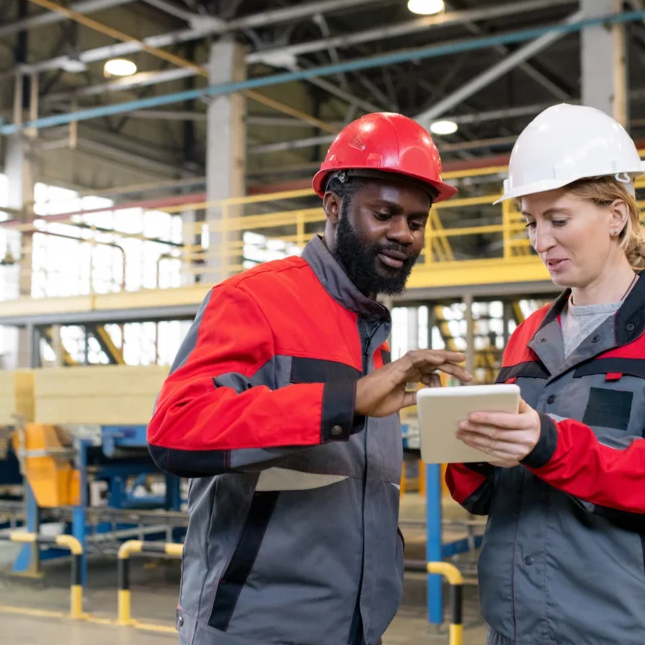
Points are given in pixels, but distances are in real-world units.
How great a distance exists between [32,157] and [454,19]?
10120 mm

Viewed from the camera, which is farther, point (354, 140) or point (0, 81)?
point (0, 81)

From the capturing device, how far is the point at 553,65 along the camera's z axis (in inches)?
810

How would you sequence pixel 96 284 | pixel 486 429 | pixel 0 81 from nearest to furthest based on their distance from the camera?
pixel 486 429 → pixel 0 81 → pixel 96 284

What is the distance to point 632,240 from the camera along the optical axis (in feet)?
7.59

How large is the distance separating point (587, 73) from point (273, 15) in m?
5.83

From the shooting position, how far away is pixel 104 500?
11918 millimetres

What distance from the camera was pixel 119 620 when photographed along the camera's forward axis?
7909 millimetres

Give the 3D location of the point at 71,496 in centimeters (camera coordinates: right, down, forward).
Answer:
(-265, 184, 954)

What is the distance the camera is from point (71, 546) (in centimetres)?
804

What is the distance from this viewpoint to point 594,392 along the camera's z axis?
214 cm

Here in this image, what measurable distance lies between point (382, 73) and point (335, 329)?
1954 cm

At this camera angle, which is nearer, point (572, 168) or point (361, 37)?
point (572, 168)

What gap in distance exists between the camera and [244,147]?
16.4m

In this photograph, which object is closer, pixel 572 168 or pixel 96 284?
pixel 572 168

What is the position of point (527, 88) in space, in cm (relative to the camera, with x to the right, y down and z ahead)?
(517, -591, 2251)

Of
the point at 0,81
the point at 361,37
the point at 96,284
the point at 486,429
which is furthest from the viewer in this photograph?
the point at 96,284

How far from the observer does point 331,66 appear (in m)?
14.9

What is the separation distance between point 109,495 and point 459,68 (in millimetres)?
13317

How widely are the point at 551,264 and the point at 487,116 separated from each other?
1833 centimetres

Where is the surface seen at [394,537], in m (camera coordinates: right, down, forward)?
(0.19, 0.57, 2.38)

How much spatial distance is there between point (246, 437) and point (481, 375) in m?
13.8

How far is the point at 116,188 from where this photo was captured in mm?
23016
